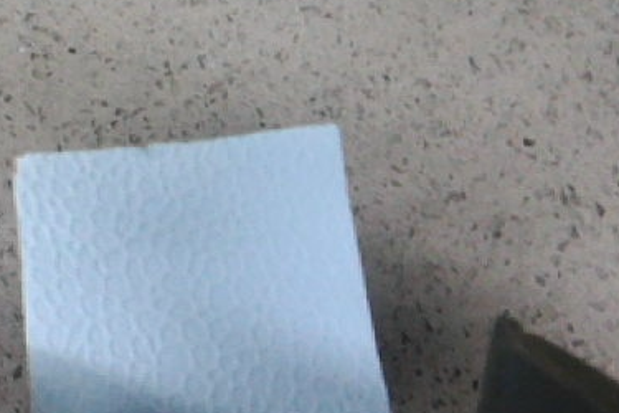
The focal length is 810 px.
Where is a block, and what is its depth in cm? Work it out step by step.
Location: (203, 347)
Edge pixels: (27, 336), (367, 302)
Span in pixels = √((367 − 27)² + (336 − 302)²) = 342 px
Real span ≈ 5.8 cm
Depth = focal length × real span / span in pixels = 810 × 5.8 / 342 = 13.7 cm
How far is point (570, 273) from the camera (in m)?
0.205
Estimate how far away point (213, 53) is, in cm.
21.3
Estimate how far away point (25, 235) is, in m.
0.138
